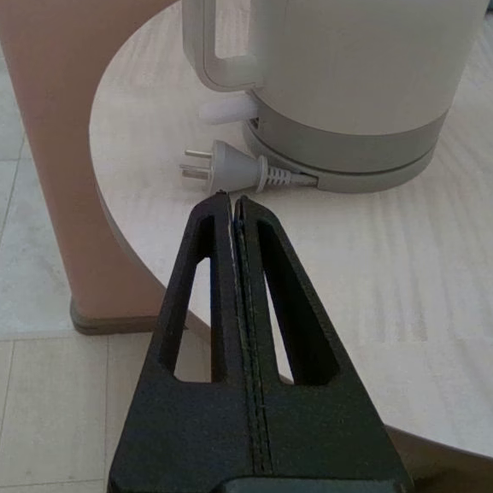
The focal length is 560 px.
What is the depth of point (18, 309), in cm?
118.5
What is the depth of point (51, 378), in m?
1.08
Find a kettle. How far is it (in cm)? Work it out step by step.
Position in the image: (370, 37)
Opposite edges: (188, 59), (467, 59)
Span in the image = 467 − 188 = 279 px
Physical span ≈ 16.6 cm
Depth = focal length × physical span ÷ span in the image = 560 × 16.6 ÷ 279 = 33.3 cm
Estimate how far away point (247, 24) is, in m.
0.53
